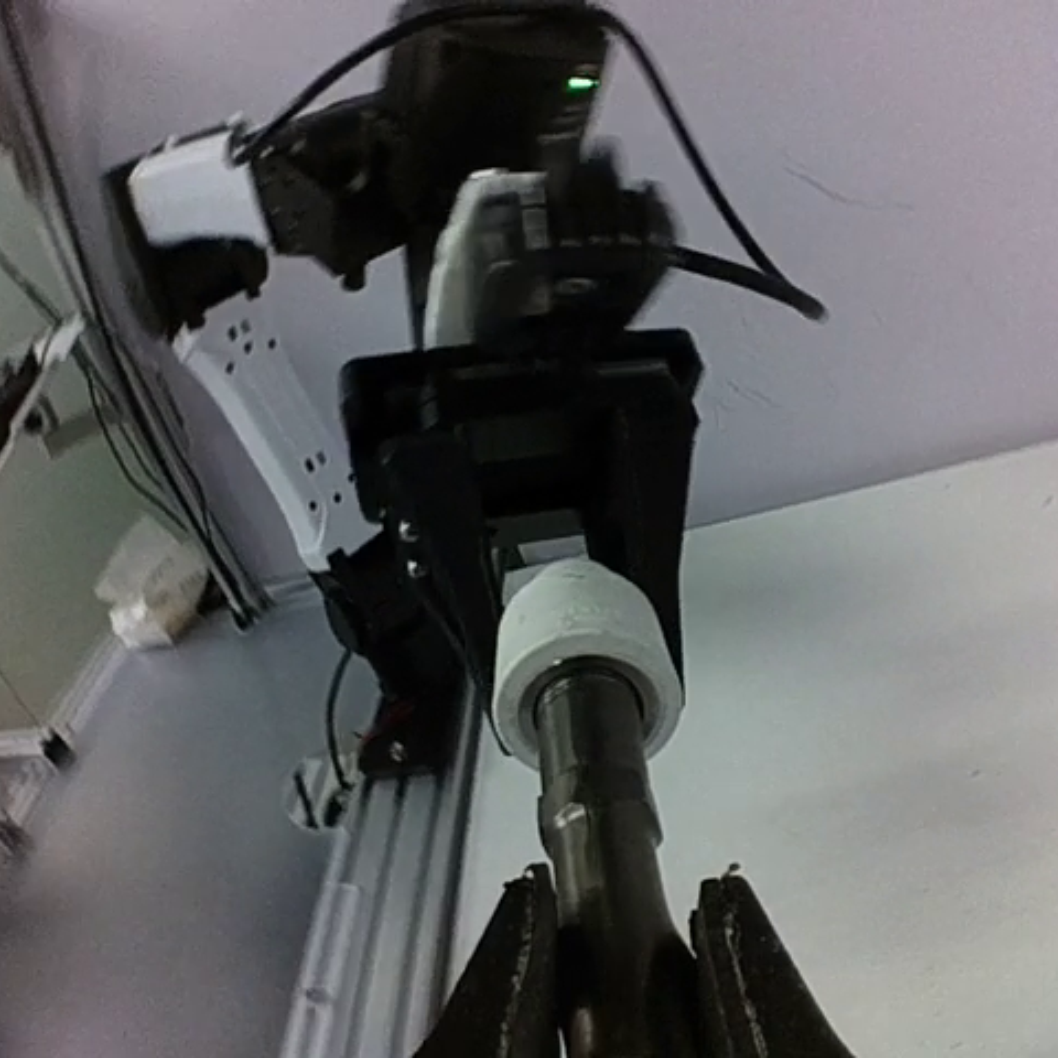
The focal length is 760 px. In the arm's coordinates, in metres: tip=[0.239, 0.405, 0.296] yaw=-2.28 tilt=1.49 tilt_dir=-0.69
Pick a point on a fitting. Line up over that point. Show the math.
Fitting: at (580, 649)
Spot straight below the gripper: (642, 909)
Error right in the image ~ -0.009 m
Error up in the image ~ 0.054 m
Image right, in the arm's axes = (cos(yaw), sin(yaw)) = (cos(-2.28), sin(-2.28)) = (-0.651, -0.759)
Image up, in the arm's axes = (-sin(yaw), cos(yaw)) = (0.759, -0.651)
Move = error right * image right + error up * image up = -0.009 * (-0.651, -0.759) + 0.054 * (0.759, -0.651) = (0.047, -0.028) m
Goal = tip + move = (0.239, 0.405) + (0.047, -0.028) = (0.286, 0.377) m
Distance to move = sqrt(0.047**2 + (-0.028)**2) = 0.055 m
Lined up already (within 0.02 m)? 0.055 >= 0.02, so no
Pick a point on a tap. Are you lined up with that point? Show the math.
Tap: at (609, 847)
Spot straight below the gripper: (642, 909)
Error right in the image ~ -0.004 m
Error up in the image ~ 0.009 m
Image right, in the arm's axes = (cos(yaw), sin(yaw)) = (cos(-2.28), sin(-2.28)) = (-0.651, -0.759)
Image up, in the arm's axes = (-sin(yaw), cos(yaw)) = (0.759, -0.651)
Move = error right * image right + error up * image up = -0.004 * (-0.651, -0.759) + 0.009 * (0.759, -0.651) = (0.009, -0.003) m
Goal = tip + move = (0.239, 0.405) + (0.009, -0.003) = (0.248, 0.402) m
Distance to move = sqrt(0.009**2 + (-0.003)**2) = 0.009 m
Lined up (within 0.02 m)? 0.009 < 0.02, so yes
